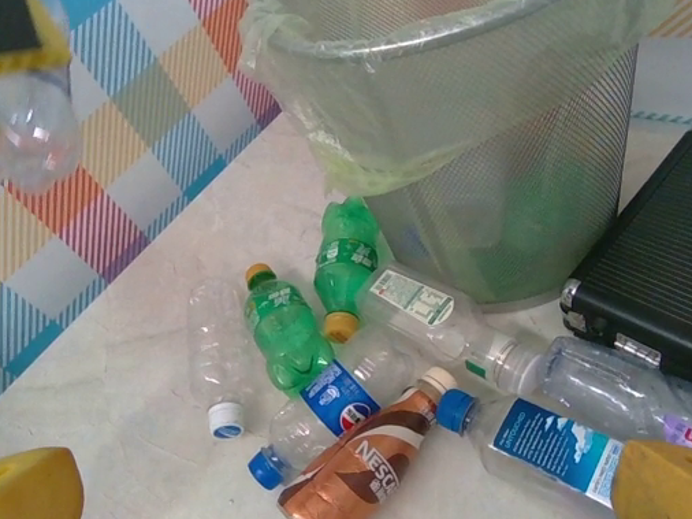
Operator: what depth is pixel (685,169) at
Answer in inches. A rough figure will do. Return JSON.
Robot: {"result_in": 17}
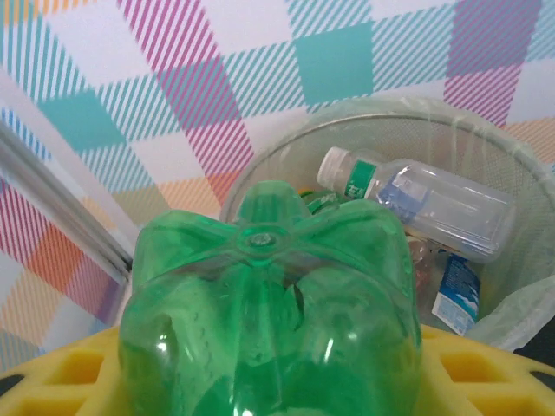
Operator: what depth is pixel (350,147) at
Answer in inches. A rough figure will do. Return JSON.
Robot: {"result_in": 15}
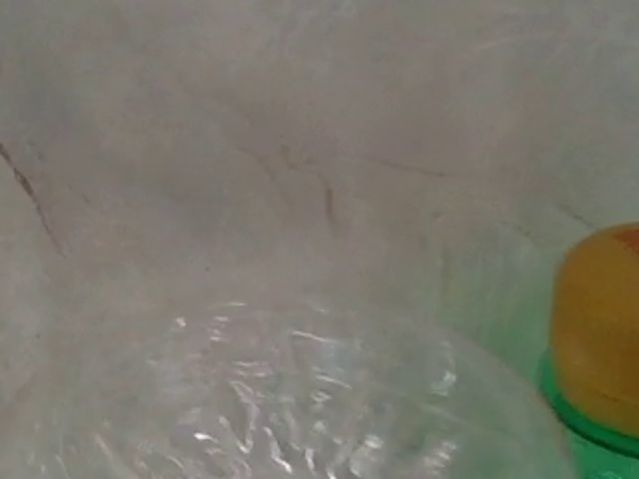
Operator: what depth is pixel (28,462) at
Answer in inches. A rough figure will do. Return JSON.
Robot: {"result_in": 4}
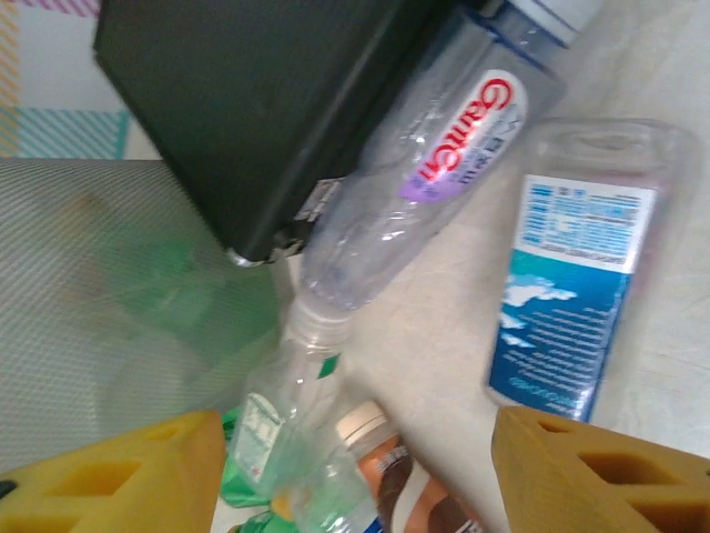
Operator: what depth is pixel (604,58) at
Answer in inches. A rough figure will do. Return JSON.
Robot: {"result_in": 7}
